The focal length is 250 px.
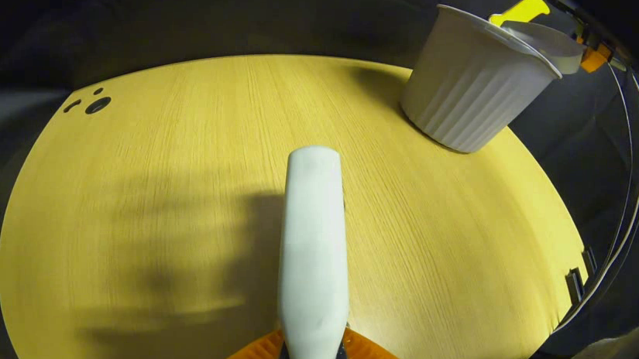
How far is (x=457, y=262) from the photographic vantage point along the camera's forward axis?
240mm

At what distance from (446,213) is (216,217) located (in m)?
0.269

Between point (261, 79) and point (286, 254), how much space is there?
0.379m

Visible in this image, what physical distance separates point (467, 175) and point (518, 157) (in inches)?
11.02

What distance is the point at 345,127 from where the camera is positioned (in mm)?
349

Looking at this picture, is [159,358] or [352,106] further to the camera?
[352,106]

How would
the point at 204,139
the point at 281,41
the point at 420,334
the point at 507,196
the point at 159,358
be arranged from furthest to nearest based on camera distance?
1. the point at 281,41
2. the point at 507,196
3. the point at 204,139
4. the point at 420,334
5. the point at 159,358

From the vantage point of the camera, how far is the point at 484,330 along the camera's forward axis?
187 mm

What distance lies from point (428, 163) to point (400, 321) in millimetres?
249

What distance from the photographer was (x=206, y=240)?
202 mm

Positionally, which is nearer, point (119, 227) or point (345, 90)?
point (119, 227)

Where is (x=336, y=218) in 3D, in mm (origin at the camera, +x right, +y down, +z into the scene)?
(10, 25, 139)

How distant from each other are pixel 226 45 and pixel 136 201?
385mm

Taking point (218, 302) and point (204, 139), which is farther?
point (204, 139)

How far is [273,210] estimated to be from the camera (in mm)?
237

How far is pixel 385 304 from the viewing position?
0.195m

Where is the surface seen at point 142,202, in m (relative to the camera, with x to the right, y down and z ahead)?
(-0.183, 0.019, 0.209)

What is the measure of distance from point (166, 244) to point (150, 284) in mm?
46

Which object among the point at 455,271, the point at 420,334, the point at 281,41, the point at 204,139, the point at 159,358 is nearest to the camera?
the point at 159,358

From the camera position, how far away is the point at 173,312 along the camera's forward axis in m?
0.150

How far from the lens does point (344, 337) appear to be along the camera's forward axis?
0.116m

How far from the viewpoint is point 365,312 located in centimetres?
18.7

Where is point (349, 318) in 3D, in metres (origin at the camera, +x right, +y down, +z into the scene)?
(0.028, 0.134, 0.181)
